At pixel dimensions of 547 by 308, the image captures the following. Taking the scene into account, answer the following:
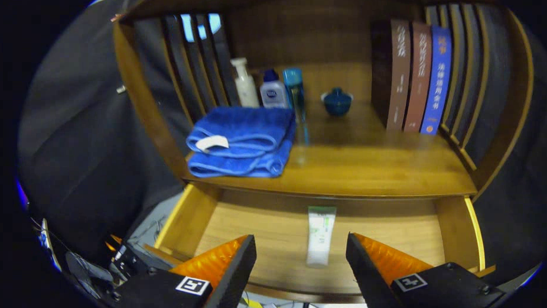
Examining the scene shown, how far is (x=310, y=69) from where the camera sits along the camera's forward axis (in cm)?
45.9

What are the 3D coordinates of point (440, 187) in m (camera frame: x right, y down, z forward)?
(0.246, 0.057, 0.204)

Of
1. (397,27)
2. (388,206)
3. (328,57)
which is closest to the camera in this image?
(397,27)

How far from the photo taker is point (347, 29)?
1.147 feet

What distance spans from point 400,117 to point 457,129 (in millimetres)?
127

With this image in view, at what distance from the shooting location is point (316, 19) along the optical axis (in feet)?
1.158

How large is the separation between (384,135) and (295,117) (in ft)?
0.627

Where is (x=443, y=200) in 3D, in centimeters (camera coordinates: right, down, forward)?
(31.5, 9.9, 24.9)

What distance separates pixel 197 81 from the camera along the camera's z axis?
37.1 cm

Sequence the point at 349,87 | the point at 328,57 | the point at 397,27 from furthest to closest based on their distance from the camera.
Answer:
1. the point at 349,87
2. the point at 328,57
3. the point at 397,27

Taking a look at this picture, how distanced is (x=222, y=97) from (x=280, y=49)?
20.7 centimetres

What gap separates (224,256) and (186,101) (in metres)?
0.347

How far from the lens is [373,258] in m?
0.090

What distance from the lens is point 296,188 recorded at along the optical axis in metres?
0.275

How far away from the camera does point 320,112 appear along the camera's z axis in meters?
0.457

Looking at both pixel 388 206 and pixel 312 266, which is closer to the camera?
pixel 312 266

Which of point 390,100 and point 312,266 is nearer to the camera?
point 312,266

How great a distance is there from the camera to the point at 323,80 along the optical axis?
0.472m

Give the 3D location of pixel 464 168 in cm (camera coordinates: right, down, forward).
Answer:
(32.7, 2.5, 21.2)

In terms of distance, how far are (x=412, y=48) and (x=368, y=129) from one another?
21.8 cm

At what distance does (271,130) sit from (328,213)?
0.201 m

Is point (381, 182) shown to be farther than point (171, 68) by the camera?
No

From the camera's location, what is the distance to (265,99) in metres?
0.447
